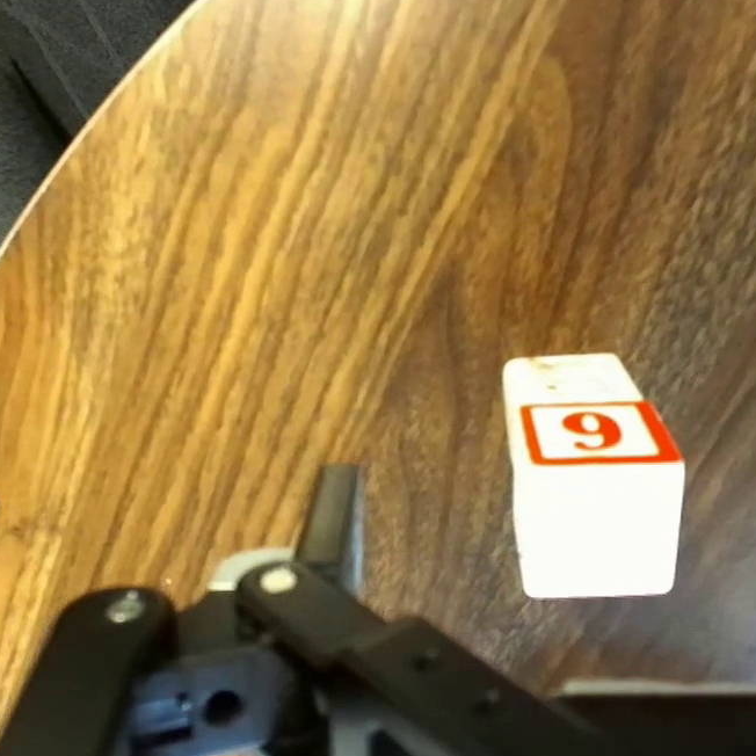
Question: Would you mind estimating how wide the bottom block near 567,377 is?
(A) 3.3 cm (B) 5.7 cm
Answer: A

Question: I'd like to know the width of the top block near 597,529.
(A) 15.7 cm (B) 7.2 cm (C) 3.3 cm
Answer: C

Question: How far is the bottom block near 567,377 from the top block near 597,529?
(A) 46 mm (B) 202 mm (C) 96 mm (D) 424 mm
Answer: A

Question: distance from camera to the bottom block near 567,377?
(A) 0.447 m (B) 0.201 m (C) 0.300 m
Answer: B

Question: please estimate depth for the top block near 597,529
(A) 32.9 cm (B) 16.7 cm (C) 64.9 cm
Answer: B

